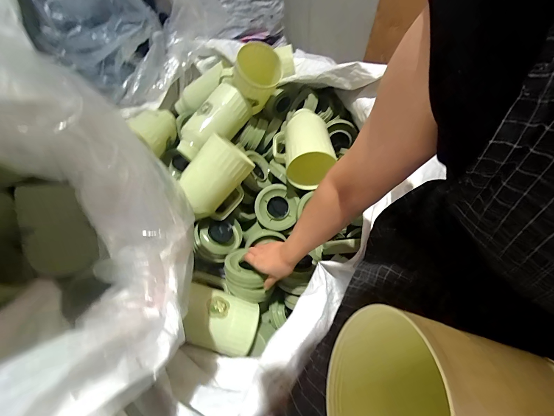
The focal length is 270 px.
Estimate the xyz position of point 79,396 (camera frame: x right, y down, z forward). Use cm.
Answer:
(-21.3, 20.4, 29.1)

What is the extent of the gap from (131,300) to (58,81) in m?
0.310

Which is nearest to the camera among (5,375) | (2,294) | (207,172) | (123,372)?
(5,375)

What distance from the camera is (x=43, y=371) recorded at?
10.73 inches

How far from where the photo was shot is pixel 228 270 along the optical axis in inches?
26.85

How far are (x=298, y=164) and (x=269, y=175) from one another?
0.182 metres

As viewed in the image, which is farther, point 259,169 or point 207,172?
point 259,169

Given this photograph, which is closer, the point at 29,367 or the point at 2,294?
the point at 29,367

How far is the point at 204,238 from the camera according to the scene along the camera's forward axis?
0.779 m

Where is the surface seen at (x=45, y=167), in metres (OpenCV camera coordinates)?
(-0.283, -0.050, 0.330)

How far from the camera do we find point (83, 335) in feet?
1.035

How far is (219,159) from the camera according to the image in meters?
0.664

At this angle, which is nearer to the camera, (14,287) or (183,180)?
(14,287)

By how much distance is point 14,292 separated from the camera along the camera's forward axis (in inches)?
14.42

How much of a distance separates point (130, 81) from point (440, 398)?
1.177 metres

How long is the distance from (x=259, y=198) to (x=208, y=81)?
1.862 ft

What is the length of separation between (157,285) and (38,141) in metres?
0.251

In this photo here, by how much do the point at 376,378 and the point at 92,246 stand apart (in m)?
0.454

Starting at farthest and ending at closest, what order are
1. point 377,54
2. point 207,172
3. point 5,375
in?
point 377,54 > point 207,172 > point 5,375

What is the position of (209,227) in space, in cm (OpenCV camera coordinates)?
(-19.6, 5.6, 78.2)

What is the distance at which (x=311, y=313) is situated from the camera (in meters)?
0.531

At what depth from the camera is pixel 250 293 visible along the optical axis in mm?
684

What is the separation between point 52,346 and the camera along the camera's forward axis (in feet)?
0.945
